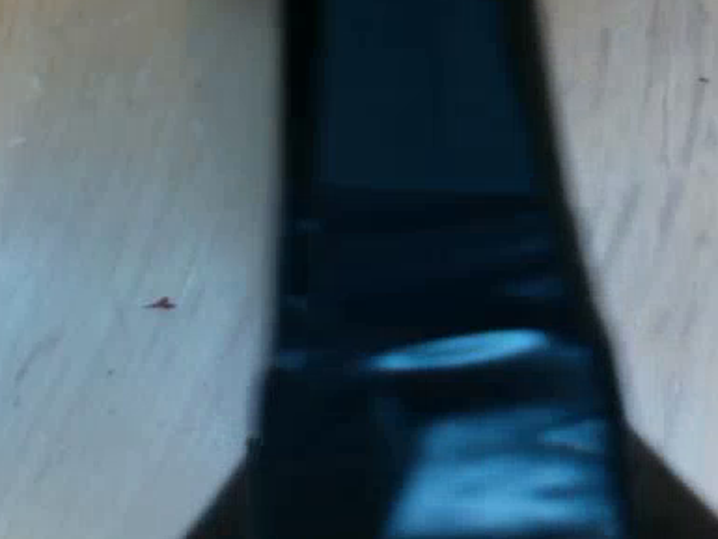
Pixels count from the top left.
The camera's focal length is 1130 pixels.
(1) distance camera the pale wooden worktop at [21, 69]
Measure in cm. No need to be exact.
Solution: about 24 cm
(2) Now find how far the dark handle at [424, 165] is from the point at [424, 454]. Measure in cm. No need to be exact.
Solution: about 2 cm
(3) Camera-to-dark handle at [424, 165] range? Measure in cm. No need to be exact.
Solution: about 9 cm
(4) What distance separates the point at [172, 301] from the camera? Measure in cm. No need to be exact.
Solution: about 22 cm
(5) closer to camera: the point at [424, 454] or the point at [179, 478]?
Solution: the point at [424, 454]
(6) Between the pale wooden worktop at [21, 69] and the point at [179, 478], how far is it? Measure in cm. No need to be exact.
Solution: about 9 cm
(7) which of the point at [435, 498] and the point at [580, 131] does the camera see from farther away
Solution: the point at [580, 131]
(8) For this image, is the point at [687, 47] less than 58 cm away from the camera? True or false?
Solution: true
